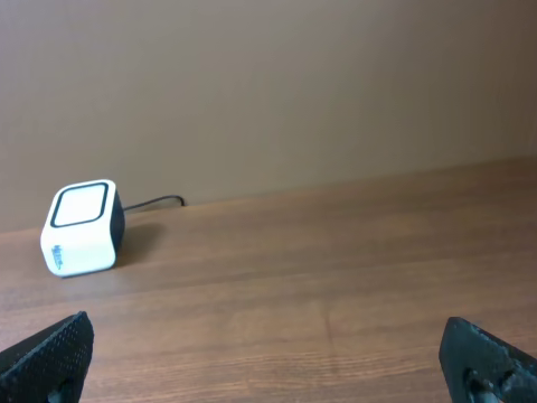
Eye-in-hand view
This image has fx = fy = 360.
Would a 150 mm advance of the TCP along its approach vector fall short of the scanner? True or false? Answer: true
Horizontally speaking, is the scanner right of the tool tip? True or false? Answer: false
